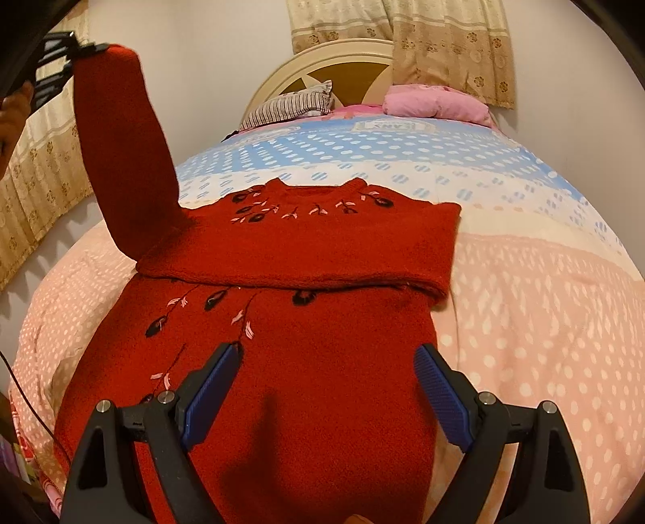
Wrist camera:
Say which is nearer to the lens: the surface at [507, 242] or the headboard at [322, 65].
the surface at [507, 242]
